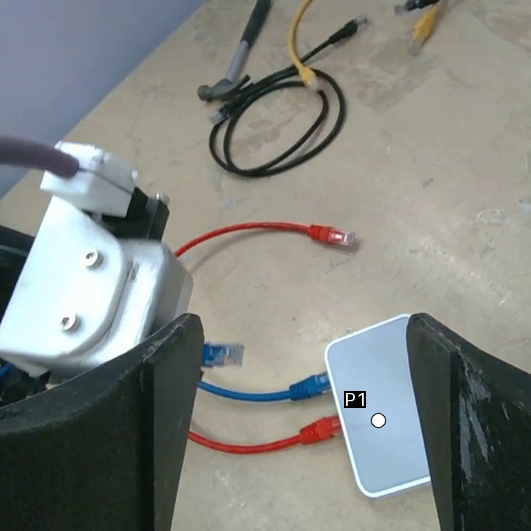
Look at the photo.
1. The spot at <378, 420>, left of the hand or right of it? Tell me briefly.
Relative to the gripper, the spot at <378, 420> is on the right.
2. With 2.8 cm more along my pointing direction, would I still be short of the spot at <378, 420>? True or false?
true
